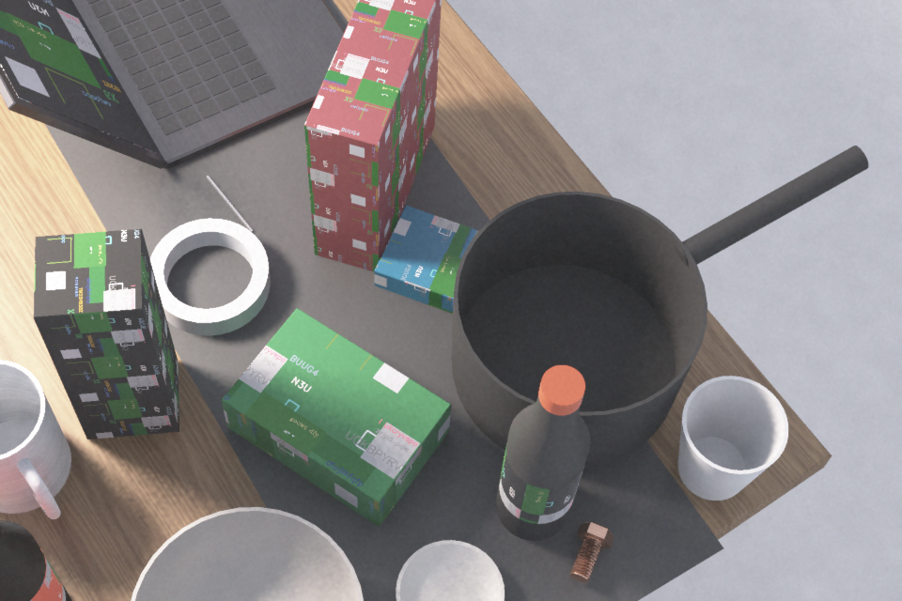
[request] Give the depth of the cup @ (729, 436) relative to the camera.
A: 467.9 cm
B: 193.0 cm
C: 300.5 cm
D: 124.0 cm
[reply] D: 124.0 cm
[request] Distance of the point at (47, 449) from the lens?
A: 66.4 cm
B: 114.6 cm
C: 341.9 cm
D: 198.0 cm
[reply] B: 114.6 cm
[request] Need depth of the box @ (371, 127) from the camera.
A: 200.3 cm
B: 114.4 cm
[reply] B: 114.4 cm
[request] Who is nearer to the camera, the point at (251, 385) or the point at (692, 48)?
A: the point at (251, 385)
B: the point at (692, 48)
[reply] A: the point at (251, 385)
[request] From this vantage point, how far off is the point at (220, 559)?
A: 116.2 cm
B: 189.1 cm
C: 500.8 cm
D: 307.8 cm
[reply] A: 116.2 cm
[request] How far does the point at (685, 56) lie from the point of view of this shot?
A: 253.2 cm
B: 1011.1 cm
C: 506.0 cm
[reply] A: 253.2 cm
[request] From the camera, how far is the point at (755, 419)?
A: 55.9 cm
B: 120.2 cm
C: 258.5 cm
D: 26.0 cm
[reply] B: 120.2 cm
